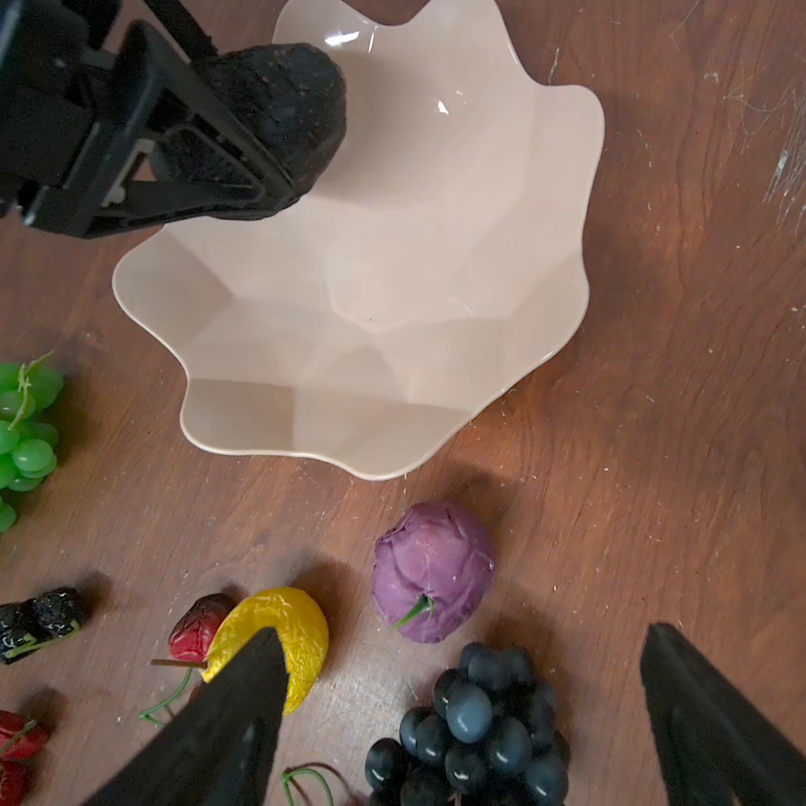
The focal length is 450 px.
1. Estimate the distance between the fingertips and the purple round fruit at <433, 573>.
0.107m
